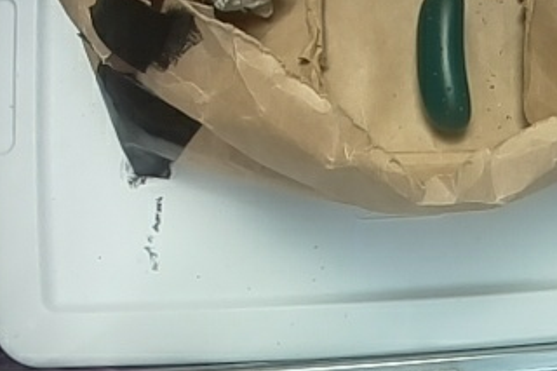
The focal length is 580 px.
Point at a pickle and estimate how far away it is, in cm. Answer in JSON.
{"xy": [441, 56], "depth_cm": 26.9}
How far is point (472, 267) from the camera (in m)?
0.284
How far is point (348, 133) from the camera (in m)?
0.162
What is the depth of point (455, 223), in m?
0.286
